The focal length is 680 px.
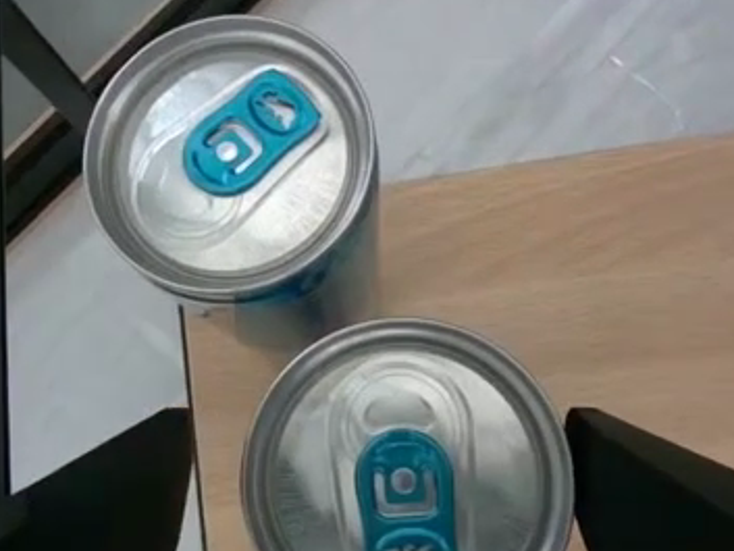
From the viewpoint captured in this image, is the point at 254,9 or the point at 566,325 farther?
the point at 254,9

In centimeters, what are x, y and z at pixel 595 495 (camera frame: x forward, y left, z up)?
(9.6, -3.2, -3.1)

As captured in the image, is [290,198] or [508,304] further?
[508,304]

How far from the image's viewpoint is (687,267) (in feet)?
0.800

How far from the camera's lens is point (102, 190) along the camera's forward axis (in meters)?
0.116

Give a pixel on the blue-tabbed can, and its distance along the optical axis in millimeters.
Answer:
[402, 483], 99 millimeters

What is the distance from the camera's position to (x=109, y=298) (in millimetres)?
294

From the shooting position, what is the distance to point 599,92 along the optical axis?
0.309 metres

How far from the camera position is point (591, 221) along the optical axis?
0.248 meters

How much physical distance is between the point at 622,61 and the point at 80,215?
0.833ft

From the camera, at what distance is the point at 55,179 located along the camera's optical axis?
0.303 m

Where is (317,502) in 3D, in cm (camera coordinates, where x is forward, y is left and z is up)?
(10.0, 0.8, -3.4)

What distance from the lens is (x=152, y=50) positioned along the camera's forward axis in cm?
12.0

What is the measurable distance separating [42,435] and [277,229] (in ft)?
0.729

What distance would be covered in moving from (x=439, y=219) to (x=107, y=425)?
165 millimetres

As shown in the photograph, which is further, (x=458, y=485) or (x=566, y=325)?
(x=566, y=325)

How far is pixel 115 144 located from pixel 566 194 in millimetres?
176

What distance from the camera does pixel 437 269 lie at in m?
0.246
